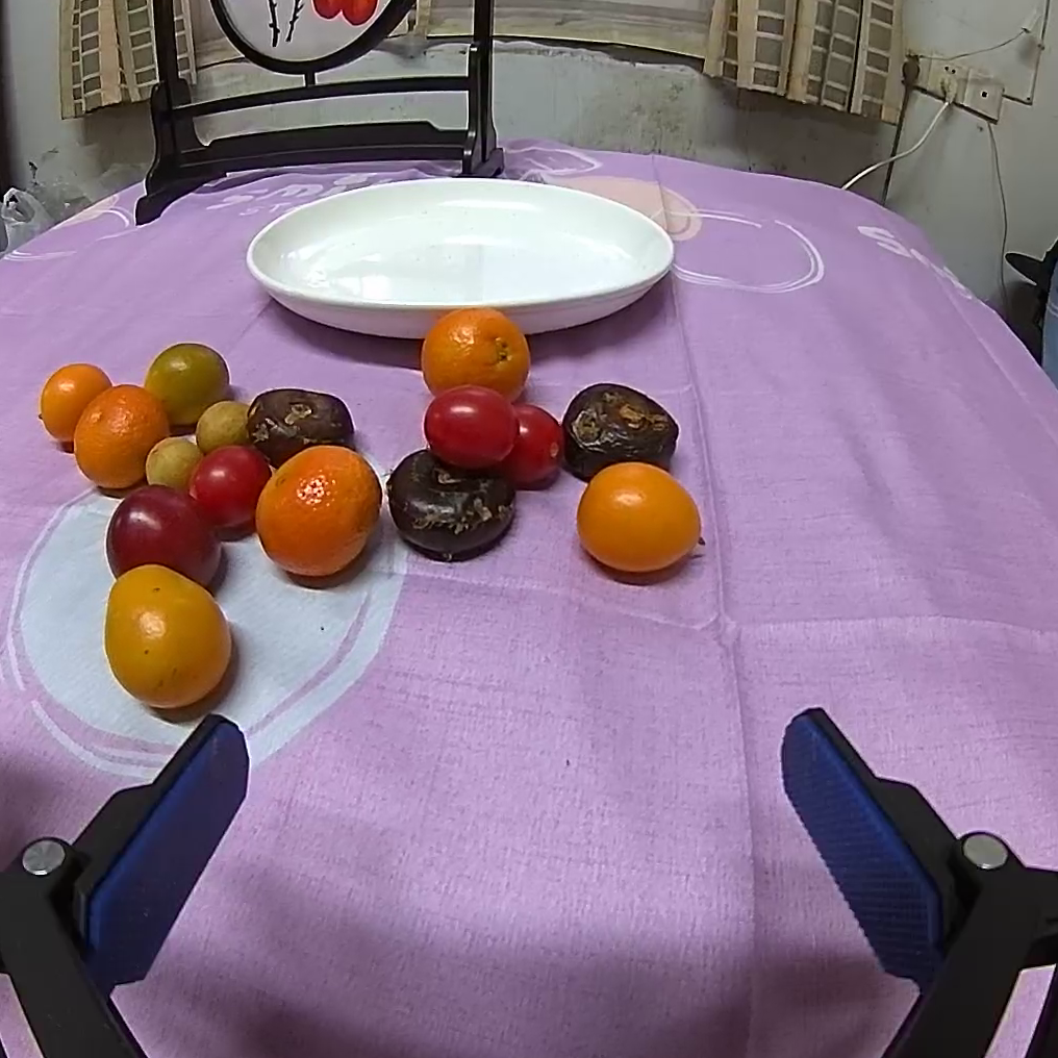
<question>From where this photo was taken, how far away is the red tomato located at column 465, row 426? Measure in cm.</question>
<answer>approx. 20 cm</answer>
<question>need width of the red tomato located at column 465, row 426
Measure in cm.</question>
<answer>approx. 3 cm</answer>
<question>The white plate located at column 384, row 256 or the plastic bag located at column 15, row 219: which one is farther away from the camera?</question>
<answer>the plastic bag</answer>
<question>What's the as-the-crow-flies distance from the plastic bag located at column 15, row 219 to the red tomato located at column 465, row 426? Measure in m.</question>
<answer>approx. 1.30 m</answer>
